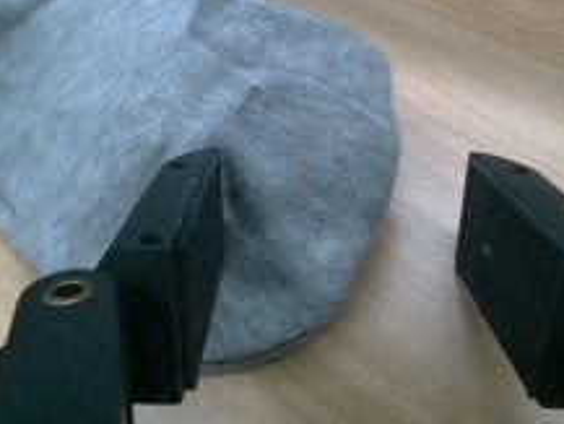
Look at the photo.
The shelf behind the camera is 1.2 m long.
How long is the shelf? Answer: 1.2 m
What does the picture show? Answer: A soft grey knitted item, probably a sock, lies on a light wood-grain surface between the open black jaws of a gripper.
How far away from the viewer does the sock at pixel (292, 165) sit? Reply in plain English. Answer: Its depth is about 9.2 centimetres.
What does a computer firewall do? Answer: It monitors network traffic and blocks connections that its rules don't allow.
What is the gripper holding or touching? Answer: Holding nothing; one jaw appears to touch grey fabric
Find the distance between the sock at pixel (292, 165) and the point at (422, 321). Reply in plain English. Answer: Looks like 3.9 centimetres.
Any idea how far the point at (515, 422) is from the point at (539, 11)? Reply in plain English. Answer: Just about 9.6 centimetres.
